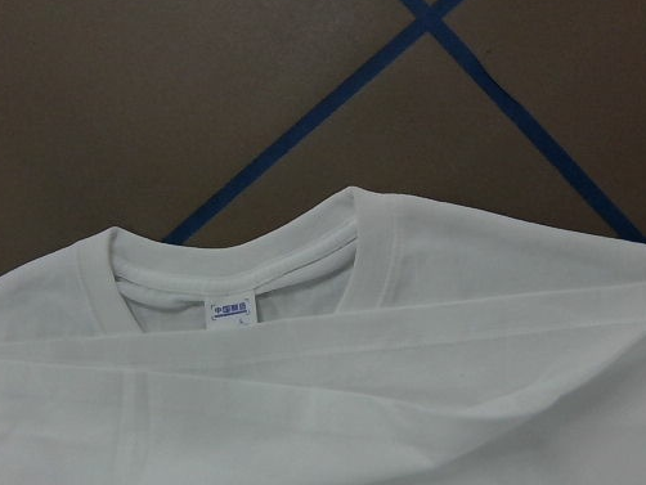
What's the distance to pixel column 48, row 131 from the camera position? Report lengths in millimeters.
373mm
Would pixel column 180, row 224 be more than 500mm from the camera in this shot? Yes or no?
No
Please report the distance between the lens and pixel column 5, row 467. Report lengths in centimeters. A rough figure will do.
36cm
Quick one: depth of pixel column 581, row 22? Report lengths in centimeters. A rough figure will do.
33cm
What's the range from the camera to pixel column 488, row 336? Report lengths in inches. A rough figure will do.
13in
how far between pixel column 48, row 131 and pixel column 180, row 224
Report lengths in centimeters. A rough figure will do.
11cm
